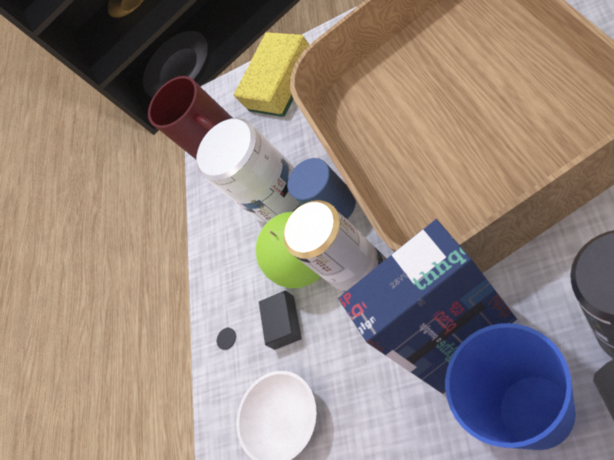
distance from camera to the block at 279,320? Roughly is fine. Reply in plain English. Roughly 67 centimetres.
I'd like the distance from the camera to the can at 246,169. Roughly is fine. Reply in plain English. I'd say 67 centimetres.
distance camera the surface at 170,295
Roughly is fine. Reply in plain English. The camera is 163 centimetres from the surface at 170,295.
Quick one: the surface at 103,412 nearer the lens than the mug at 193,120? no
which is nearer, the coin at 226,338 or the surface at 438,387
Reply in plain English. The surface at 438,387, by the look of it.
